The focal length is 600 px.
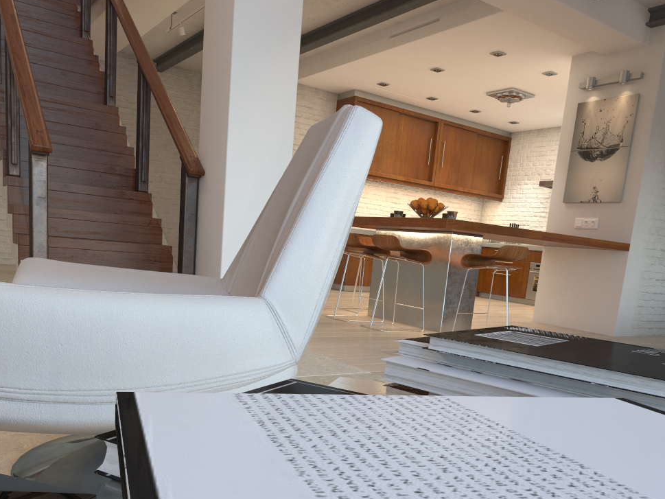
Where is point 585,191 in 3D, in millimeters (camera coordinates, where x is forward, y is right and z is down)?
(6384, 2612, -581)

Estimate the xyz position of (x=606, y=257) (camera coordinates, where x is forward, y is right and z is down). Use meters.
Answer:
(6.12, 2.77, 0.08)

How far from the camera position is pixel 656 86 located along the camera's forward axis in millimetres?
5937

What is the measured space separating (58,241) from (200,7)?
11.6ft

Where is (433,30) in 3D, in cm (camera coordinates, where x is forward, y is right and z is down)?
(653, 102, -216)

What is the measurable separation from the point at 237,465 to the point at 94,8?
685cm

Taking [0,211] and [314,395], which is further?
[0,211]

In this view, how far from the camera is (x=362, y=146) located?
153cm

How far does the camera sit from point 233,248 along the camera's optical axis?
148 inches

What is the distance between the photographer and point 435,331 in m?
5.08

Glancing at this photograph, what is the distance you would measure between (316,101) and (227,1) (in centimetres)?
534

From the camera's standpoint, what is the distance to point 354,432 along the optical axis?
24 cm

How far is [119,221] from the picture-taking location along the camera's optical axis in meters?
4.45

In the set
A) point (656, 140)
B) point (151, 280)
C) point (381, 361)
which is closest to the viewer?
point (151, 280)

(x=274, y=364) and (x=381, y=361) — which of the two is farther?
(x=381, y=361)

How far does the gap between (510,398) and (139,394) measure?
0.65 ft

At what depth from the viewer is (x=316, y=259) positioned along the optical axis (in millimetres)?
1440

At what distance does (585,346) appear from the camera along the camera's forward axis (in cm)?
51

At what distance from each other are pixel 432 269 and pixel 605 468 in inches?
198

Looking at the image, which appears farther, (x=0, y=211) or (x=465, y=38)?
(x=0, y=211)

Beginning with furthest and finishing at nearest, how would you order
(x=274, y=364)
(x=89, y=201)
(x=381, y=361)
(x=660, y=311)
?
1. (x=660, y=311)
2. (x=89, y=201)
3. (x=381, y=361)
4. (x=274, y=364)

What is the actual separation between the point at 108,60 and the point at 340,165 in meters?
4.84

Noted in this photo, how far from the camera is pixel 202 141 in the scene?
4036 mm
